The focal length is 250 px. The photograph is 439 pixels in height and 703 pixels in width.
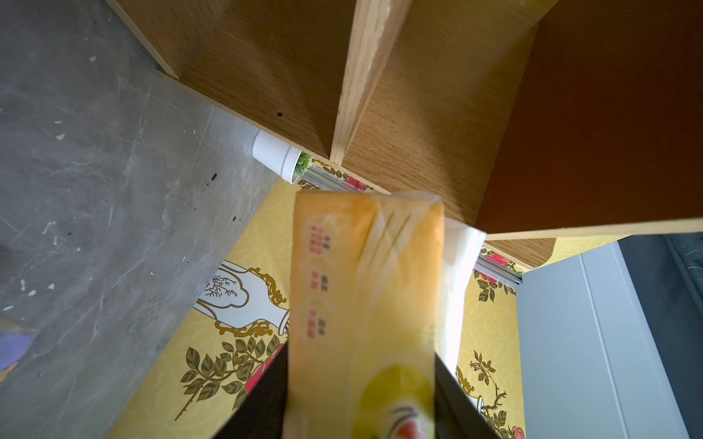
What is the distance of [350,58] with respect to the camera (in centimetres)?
9.9

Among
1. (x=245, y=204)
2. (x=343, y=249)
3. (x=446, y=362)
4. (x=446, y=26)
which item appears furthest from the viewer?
(x=245, y=204)

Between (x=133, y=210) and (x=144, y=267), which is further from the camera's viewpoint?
(x=144, y=267)

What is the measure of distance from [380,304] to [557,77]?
0.266 metres

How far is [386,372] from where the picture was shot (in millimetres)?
68

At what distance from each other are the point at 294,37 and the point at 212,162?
210mm

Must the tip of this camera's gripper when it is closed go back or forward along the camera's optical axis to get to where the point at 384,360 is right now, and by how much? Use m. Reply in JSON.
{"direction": "back", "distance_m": 0.027}

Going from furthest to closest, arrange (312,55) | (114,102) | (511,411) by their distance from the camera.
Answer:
(511,411) > (312,55) > (114,102)

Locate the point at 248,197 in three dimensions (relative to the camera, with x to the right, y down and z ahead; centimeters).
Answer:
(-23.9, -3.4, 56.0)

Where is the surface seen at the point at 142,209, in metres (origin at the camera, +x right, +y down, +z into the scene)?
(-0.225, -0.004, 0.261)

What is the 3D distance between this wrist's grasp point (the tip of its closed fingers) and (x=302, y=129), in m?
0.182

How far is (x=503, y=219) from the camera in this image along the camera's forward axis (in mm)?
203

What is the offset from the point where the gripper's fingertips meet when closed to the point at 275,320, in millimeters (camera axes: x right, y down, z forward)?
(-199, 207, 533)

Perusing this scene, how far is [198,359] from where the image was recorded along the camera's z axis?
21.41 inches

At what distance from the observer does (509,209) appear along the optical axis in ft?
0.663

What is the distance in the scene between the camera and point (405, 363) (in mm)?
69

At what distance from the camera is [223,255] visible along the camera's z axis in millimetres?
570

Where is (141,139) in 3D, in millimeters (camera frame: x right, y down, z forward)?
(-194, -63, 224)

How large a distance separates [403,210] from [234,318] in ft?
2.160

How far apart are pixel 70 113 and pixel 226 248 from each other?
436 mm

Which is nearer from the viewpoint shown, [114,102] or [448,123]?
[114,102]

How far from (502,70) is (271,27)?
0.242m

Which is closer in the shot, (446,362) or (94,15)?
(446,362)

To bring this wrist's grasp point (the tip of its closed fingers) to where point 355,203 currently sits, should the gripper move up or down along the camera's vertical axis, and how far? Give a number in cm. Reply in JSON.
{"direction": "up", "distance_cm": 5.3}

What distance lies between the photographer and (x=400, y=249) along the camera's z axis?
7.0cm

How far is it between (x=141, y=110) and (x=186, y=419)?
0.573 metres

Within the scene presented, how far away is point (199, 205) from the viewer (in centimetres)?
37.0
